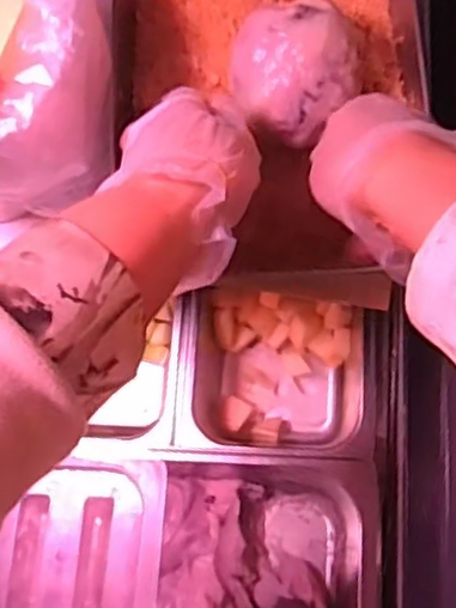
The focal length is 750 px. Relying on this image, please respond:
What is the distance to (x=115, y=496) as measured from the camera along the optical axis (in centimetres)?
61.5

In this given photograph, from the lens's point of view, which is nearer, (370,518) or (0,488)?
(0,488)

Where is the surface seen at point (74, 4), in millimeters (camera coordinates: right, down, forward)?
(-81, -159, 411)

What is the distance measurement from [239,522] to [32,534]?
6.96 inches

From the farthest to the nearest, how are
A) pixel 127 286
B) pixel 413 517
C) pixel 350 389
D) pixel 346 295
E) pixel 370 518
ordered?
1. pixel 350 389
2. pixel 370 518
3. pixel 413 517
4. pixel 346 295
5. pixel 127 286

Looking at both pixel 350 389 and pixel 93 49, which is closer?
pixel 93 49

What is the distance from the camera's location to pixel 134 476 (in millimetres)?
612

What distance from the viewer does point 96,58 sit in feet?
1.40

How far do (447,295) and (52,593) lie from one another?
0.45 metres

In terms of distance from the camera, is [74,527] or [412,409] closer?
[412,409]

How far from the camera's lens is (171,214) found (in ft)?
1.07

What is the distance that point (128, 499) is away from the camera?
612 millimetres

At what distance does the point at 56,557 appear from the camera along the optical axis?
23.86 inches

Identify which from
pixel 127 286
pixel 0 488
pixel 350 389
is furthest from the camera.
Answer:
pixel 350 389

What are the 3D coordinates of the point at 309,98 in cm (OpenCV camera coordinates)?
(4.9, -12.3, 45.2)

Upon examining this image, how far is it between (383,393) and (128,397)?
247 mm

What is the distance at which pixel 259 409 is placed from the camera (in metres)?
0.71

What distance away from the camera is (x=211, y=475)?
0.67 metres

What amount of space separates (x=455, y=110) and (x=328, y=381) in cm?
29.9

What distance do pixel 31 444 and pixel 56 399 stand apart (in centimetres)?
1.9

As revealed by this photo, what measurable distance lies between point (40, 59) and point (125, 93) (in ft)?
0.35

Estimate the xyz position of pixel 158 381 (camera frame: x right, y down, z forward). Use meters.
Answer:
(-0.066, 0.075, 0.725)

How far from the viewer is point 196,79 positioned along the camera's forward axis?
505 mm
